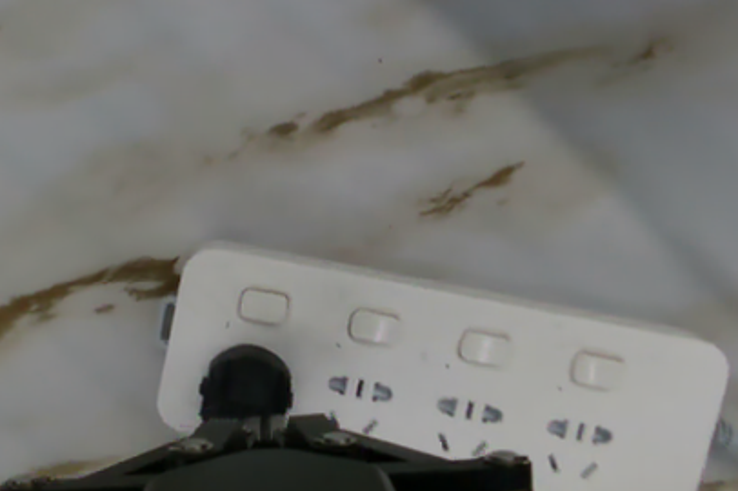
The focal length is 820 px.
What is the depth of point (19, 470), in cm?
34.0
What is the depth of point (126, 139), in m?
0.33
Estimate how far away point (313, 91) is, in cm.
32.3
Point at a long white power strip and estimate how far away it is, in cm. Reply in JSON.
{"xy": [468, 373], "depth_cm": 30.4}
